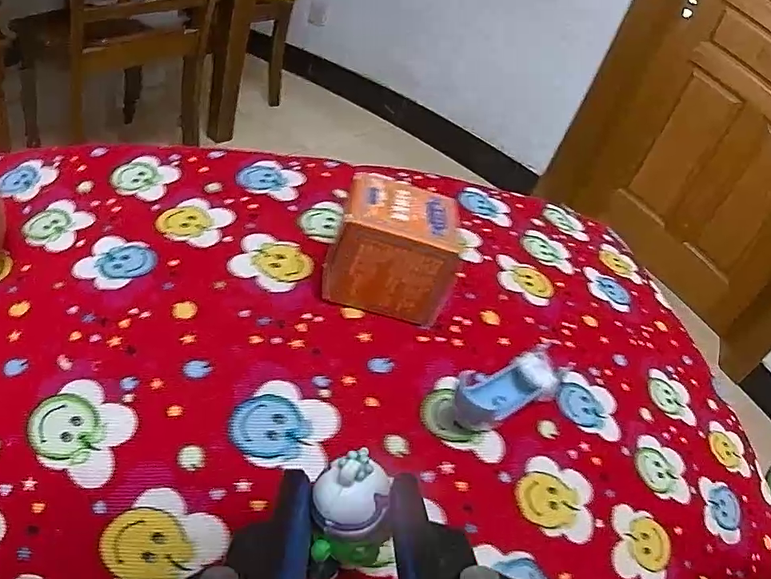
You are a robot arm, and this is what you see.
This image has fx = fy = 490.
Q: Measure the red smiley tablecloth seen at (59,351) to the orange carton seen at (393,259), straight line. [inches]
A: 5.4 inches
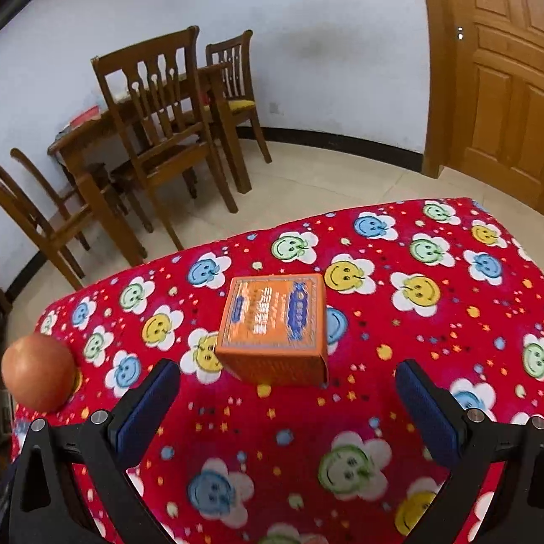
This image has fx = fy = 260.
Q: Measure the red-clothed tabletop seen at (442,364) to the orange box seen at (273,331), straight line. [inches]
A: 4.0 inches
